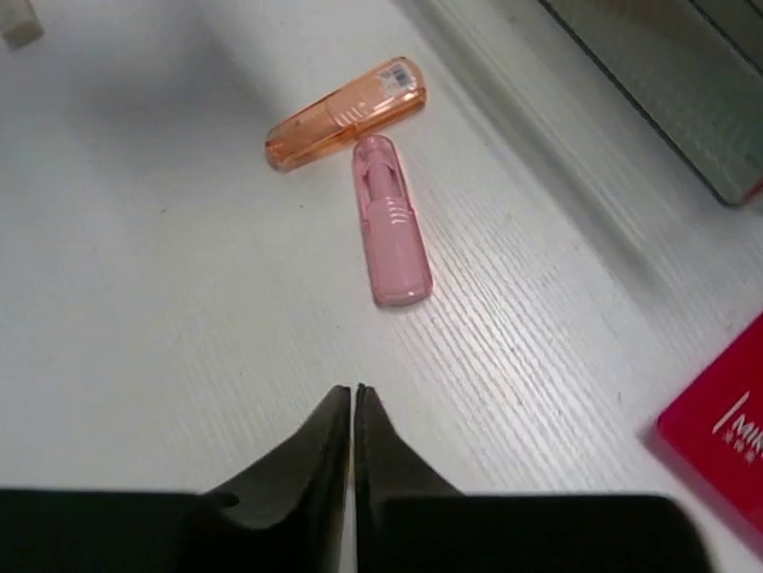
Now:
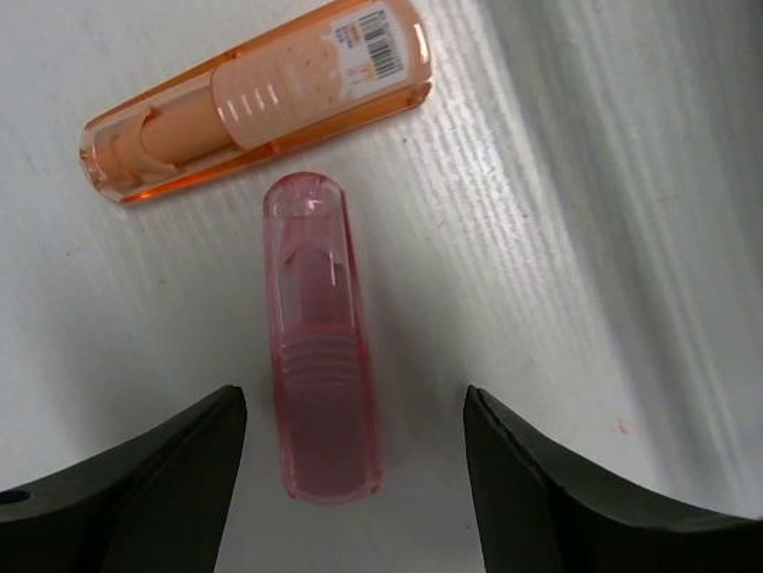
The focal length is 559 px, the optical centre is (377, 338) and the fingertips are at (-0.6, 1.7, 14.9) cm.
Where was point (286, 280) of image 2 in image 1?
[365, 184]
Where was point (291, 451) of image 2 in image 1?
[375, 268]
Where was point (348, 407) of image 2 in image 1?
[406, 236]
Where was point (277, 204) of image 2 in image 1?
[359, 149]
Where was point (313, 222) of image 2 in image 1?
[378, 152]
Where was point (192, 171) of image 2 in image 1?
[318, 143]
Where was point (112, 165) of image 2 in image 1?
[281, 146]
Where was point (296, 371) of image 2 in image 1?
[374, 221]
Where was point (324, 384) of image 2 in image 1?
[391, 226]
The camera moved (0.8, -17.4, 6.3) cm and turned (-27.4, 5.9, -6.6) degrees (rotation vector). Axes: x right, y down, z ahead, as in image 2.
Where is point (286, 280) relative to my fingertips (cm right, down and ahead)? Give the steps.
Same point in image 1: (365, 184)
Lens distortion: small
Without the rotation = (365, 184) rotated by (27.4, -5.9, 6.6) degrees = (336, -187)
Parallax in y = -187 − 280 = -467 px
Pixels from centre = -187 − 338 = -525 px
Depth = (focal length × move down − pixels from centre × move ahead) / parallax = (559 × (-17.4) − (-525) × 6.3) / (-467) = (-9726.6 − (-3307.5)) / (-467) = -6419.1 / (-467) = 13.7 cm
Right of the camera = (x − centre x) × depth / focal length = (286 − 377) × 13.7 / 559 = -2.2 cm
Down from the camera = (y − centre y) × depth / focal length = (280 − 338) × 13.7 / 559 = -1.4 cm
From the fingertips = (right, down, depth) − fingertips = (-2.2, -1.4, 13.7) − (-0.6, 1.7, 14.9) = (-1.6, -3.1, -1.2) cm
Would closing now pinch that exact spot? no
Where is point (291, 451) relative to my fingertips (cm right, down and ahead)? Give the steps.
Same point in image 1: (375, 268)
Lens distortion: small
Without the rotation = (375, 268) rotated by (27.4, -5.9, 6.6) degrees = (337, -51)
Parallax in y = -51 − 451 = -502 px
Pixels from centre = -51 − 338 = -389 px
Depth = (focal length × move down − pixels from centre × move ahead) / parallax = (559 × (-17.4) − (-389) × 6.3) / (-502) = (-9726.6 − (-2450.7)) / (-502) = -7275.9 / (-502) = 14.5 cm
Right of the camera = (x − centre x) × depth / focal length = (291 − 377) × 14.5 / 559 = -2.2 cm
Down from the camera = (y − centre y) × depth / focal length = (451 − 338) × 14.5 / 559 = 2.9 cm
From the fingertips = (right, down, depth) − fingertips = (-2.2, 2.9, 14.5) − (-0.6, 1.7, 14.9) = (-1.6, 1.2, -0.4) cm
Would closing now pinch that exact spot? yes
